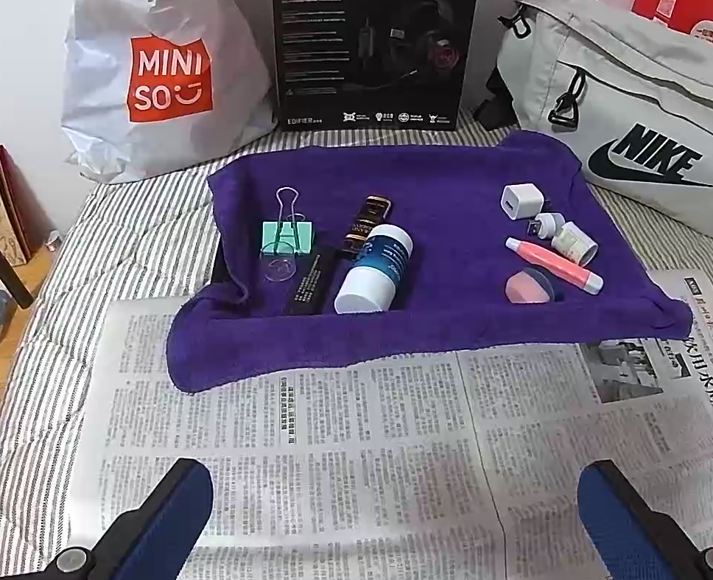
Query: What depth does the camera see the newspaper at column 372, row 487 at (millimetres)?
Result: 244
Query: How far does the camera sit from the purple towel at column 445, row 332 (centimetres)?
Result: 29
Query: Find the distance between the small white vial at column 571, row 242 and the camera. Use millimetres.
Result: 345
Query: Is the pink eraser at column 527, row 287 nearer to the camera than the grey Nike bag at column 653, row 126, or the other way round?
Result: pink eraser
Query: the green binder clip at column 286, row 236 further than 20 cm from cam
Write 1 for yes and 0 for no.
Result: 1
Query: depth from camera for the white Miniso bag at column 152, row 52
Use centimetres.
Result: 35
